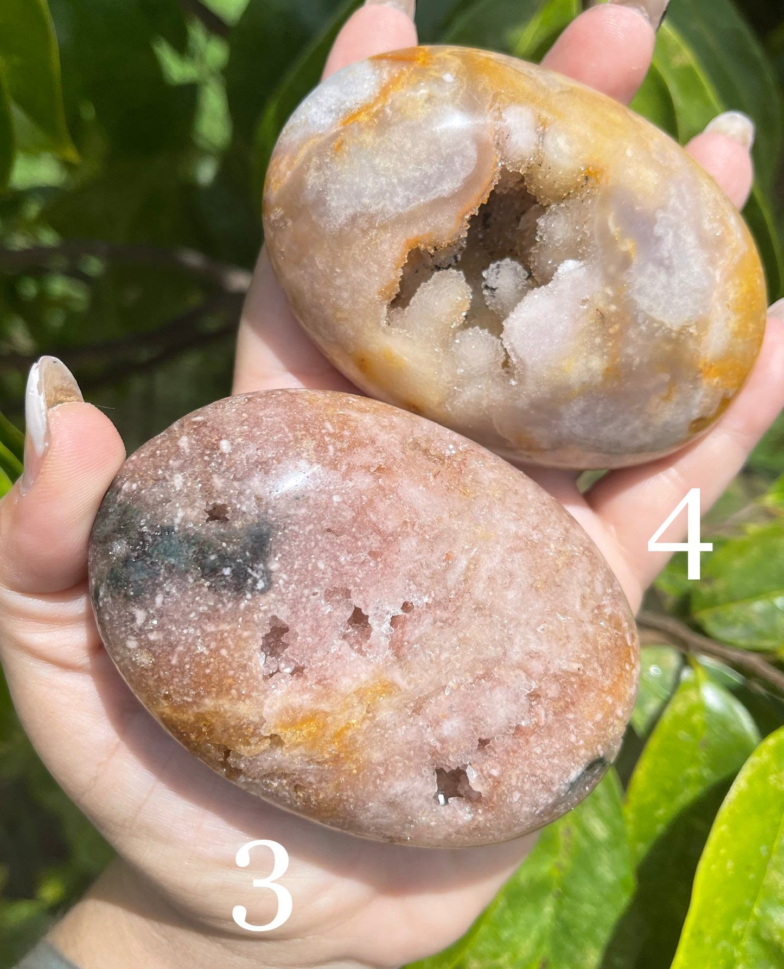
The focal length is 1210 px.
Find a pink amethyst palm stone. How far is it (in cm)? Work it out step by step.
Pixel: (365, 619)
Endpoints: (109, 491), (617, 743)
Size in pixels = √((617 - 109)² + (743 - 491)²) = 567 px
True size ≈ 8.0 cm
Depth = focal length × true size / size in pixels = 1210 × 8.0 / 567 = 17.1 cm
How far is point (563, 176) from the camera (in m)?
0.182
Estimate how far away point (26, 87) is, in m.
0.199
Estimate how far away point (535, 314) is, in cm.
18.4
